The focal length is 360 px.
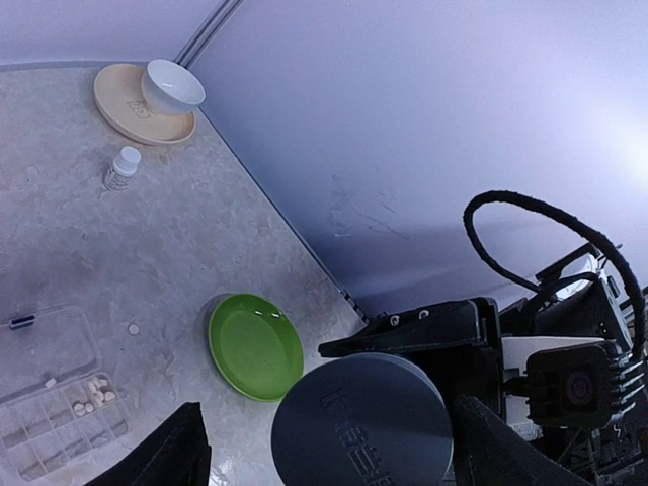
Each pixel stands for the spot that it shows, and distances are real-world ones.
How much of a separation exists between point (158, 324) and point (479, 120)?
59.1cm

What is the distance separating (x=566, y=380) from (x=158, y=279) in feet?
1.37

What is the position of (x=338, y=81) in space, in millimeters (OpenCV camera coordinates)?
(26, -310, 638)

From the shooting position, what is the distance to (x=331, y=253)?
0.77 metres

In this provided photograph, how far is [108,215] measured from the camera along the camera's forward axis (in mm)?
391

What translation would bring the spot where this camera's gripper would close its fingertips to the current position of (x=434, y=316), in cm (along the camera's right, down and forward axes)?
(5.3, -1.4, 7.6)

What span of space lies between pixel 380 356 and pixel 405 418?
0.02 m

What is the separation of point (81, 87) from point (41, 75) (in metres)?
0.07

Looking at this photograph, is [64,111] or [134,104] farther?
[134,104]

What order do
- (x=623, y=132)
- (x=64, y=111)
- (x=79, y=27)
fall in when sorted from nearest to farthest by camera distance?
(x=64, y=111) < (x=79, y=27) < (x=623, y=132)

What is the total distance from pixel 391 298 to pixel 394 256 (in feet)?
0.32

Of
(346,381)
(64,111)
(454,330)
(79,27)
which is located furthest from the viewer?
(79,27)

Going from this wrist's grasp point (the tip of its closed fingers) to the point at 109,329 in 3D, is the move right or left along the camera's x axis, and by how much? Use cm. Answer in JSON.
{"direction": "left", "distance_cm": 22.7}

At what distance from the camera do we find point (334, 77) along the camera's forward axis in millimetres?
638

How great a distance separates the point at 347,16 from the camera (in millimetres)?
584

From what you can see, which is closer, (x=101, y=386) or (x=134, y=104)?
(x=101, y=386)

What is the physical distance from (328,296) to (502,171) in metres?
0.39

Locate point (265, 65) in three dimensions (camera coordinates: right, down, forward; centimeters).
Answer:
(-12.4, -37.1, 67.6)

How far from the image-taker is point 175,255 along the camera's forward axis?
0.44m

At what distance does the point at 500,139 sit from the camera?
56.6 centimetres

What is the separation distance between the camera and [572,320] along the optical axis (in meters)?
0.20

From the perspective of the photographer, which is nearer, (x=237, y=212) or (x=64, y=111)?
(x=64, y=111)

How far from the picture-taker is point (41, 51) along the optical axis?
39.7 cm

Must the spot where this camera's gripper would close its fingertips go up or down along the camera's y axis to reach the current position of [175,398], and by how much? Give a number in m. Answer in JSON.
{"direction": "down", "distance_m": 0.115}

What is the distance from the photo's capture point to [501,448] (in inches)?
2.49

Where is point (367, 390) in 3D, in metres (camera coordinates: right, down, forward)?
(0.011, 0.039, 0.089)

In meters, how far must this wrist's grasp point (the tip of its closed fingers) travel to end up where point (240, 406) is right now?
0.34
